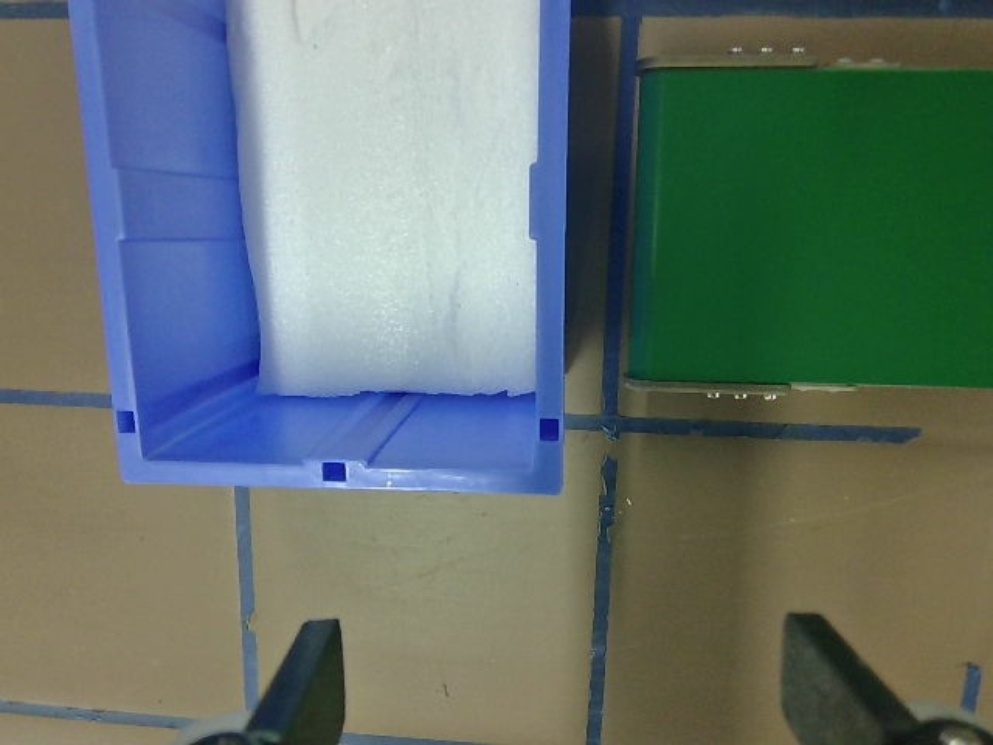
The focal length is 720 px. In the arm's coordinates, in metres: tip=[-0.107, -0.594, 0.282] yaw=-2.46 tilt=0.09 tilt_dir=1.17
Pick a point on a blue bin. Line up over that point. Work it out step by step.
Blue bin: pixel (194, 422)
Spot straight below the gripper: (559, 454)
Offset right in the picture ~ -0.186 m
Offset up in the picture ~ 0.005 m
Picture right, in the arm's axes = (cos(yaw), sin(yaw)) = (cos(-2.46), sin(-2.46)) = (-0.777, -0.630)
Picture up, in the arm's axes = (-sin(yaw), cos(yaw)) = (0.630, -0.777)
Move = offset right * picture right + offset up * picture up = -0.186 * (-0.777, -0.630) + 0.005 * (0.630, -0.777) = (0.148, 0.113) m
Target = tip + move = (-0.107, -0.594) + (0.148, 0.113) = (0.041, -0.481) m
Distance to move = sqrt(0.148**2 + 0.113**2) = 0.186 m
Already lined up (within 0.02 m)? 0.186 >= 0.02, so no
